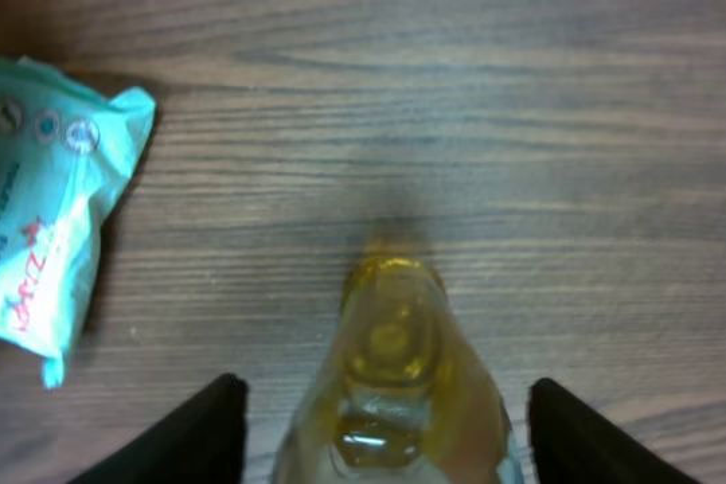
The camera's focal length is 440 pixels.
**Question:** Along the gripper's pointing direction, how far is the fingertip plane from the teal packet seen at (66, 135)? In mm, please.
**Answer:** 89 millimeters

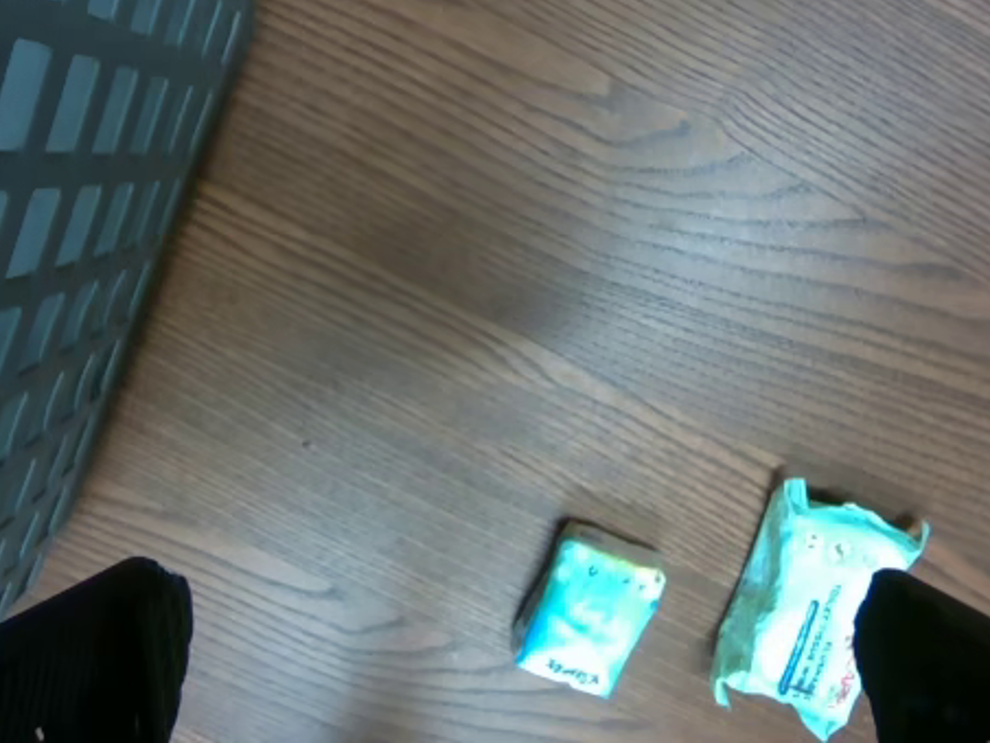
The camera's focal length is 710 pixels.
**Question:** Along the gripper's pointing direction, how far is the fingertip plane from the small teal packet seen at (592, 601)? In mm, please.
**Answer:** 180 millimeters

